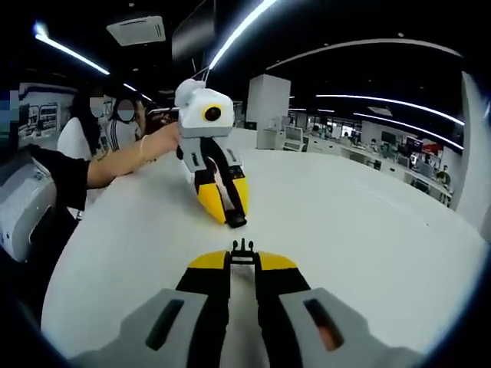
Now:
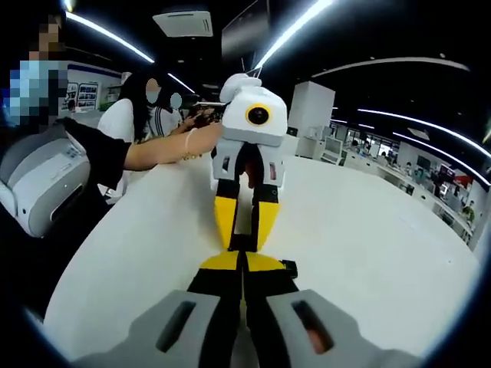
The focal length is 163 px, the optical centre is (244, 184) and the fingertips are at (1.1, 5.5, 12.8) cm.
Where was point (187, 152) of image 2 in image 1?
[143, 159]
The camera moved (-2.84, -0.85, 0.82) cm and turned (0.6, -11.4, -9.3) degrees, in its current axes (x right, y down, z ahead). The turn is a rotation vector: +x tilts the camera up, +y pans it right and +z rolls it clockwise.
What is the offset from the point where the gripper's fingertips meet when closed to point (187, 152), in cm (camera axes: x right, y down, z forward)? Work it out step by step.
Match in image 1: (143, 159)
Lens distortion: too large to triangulate
Depth ≈ 32.4 cm
Right of the camera ≈ -12.1 cm
Down from the camera ≈ -6.6 cm
Offset = (right, down, depth) − fingertips = (-12.1, -6.6, 32.4) − (1.1, 5.5, 12.8) = (-13.2, -12.1, 19.6) cm
Between the fingers? no
